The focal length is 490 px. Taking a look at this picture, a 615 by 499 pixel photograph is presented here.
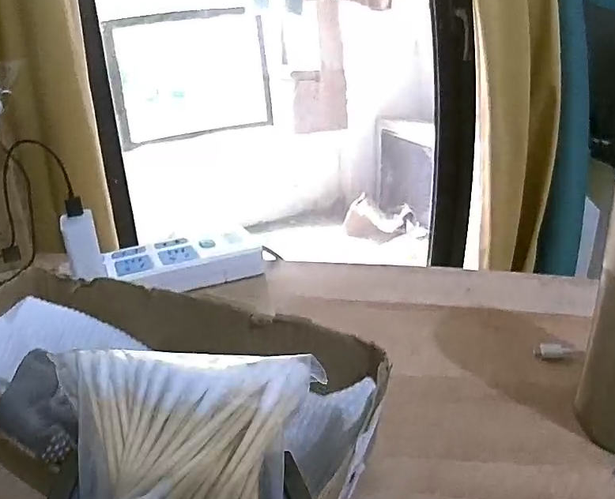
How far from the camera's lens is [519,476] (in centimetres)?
23.5

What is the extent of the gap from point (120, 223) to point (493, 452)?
0.663m

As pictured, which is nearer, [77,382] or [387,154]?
[77,382]

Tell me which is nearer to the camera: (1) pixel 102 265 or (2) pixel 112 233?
(1) pixel 102 265

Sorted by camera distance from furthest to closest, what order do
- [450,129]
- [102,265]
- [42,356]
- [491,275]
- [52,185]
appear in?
[450,129] > [52,185] > [491,275] > [102,265] > [42,356]

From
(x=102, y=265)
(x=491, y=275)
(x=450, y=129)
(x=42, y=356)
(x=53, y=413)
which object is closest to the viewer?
(x=53, y=413)

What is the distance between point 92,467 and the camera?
0.092m

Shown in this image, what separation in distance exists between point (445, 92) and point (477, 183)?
245mm

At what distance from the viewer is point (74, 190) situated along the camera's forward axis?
0.561 meters

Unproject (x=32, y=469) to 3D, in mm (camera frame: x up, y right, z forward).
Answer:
(-99, -122, 178)

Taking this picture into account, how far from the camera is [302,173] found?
2.567 m

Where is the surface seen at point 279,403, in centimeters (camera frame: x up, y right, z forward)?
(-3.6, -0.6, 11.1)

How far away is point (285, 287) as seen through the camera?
43.5cm

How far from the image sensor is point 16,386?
18.6cm

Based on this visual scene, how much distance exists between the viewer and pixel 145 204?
2252 millimetres

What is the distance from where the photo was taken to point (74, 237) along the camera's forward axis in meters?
0.363

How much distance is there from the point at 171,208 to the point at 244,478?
2.338 metres

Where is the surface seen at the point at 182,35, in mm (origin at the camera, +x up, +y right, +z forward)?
(1037, -527, 2121)

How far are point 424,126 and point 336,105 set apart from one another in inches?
18.27

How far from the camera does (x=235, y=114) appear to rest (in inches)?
93.52

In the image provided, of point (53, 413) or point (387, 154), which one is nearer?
point (53, 413)

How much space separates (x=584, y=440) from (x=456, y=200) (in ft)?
3.414

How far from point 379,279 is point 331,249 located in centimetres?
188.1
